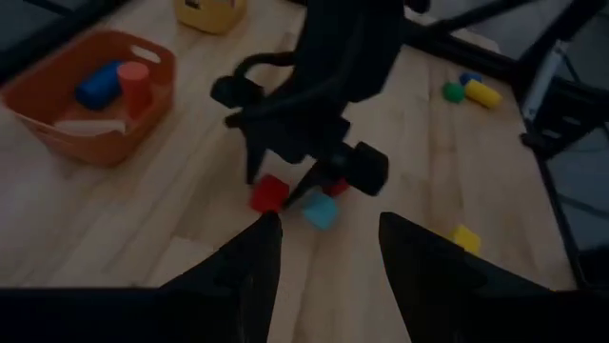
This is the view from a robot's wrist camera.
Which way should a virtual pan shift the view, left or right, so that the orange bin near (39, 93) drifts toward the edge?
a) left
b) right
b)
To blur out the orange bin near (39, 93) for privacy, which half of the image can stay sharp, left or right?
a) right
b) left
a)
